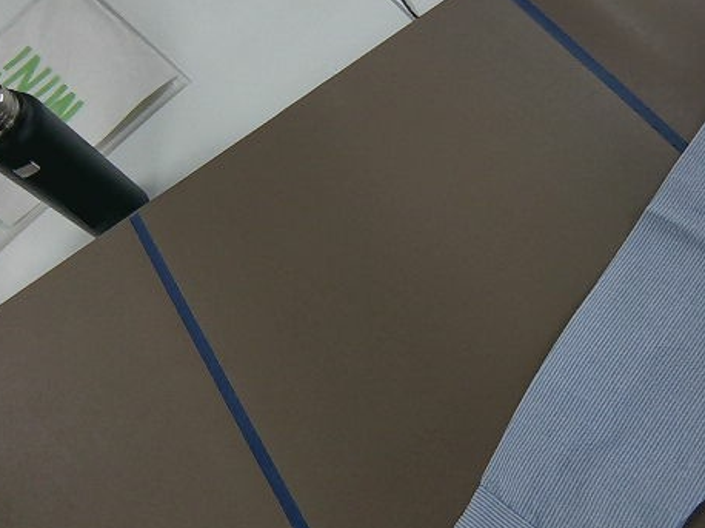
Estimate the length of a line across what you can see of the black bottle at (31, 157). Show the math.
True span ≈ 6.6 cm
Edge pixels: (12, 180), (62, 122)
Span in the image = √((62 − 12)² + (180 − 122)²) = 77 px
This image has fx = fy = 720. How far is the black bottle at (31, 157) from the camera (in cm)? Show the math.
Distance = focal length × true span ÷ span in the image = 720 × 6.6 ÷ 77 = 61.7 cm
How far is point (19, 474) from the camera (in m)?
0.567
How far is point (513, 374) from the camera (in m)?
0.520
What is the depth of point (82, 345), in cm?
60.3
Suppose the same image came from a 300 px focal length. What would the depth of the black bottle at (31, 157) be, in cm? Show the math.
Distance = focal length × true span ÷ span in the image = 300 × 6.6 ÷ 77 = 25.7 cm
